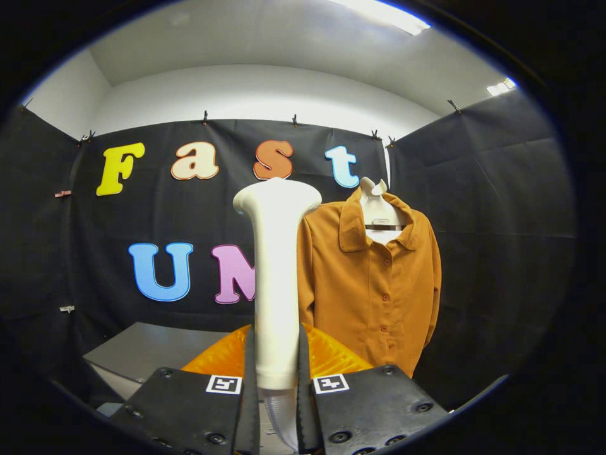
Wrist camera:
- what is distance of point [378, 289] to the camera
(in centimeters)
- approximately 42.9 cm
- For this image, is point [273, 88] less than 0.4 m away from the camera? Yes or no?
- no
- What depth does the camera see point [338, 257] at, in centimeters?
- approximately 43.3 cm
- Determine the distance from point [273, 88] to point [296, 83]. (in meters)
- approximately 0.205 m
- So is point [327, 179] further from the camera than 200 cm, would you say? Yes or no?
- no
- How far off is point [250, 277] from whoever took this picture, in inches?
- approximately 34.7 in
